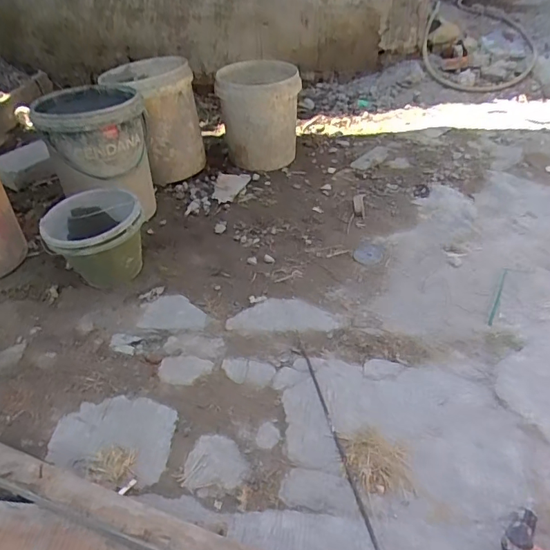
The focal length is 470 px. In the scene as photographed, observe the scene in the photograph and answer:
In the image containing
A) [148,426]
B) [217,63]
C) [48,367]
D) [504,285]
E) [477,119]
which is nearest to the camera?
[148,426]

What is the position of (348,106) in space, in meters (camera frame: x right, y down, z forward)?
(0.315, -0.724, 2.030)

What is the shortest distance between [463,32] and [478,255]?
1529mm

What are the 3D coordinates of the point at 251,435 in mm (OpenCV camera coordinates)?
(-43, 296, 872)

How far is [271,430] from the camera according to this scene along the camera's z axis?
2.873 ft

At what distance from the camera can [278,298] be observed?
117.4cm

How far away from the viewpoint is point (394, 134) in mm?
1866

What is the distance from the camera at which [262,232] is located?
1386mm

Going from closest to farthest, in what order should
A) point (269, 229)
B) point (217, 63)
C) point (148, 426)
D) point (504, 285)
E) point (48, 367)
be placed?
point (148, 426), point (48, 367), point (504, 285), point (269, 229), point (217, 63)

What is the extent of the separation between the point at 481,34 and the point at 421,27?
42.9 centimetres

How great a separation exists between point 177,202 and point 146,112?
0.935ft

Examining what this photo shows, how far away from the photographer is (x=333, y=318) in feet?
3.659

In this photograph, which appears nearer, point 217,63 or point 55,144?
point 55,144

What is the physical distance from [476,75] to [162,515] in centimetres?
211.2

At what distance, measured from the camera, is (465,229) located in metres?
1.342

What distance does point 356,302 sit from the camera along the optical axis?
1160 millimetres

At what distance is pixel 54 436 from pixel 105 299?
1.263ft

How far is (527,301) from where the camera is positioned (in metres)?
1.126

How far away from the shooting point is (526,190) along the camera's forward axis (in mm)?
1494

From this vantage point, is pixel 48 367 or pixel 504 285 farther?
pixel 504 285

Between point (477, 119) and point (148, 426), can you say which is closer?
point (148, 426)

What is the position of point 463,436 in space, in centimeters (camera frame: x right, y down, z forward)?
(33.3, 28.6, 83.9)

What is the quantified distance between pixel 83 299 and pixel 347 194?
852 millimetres
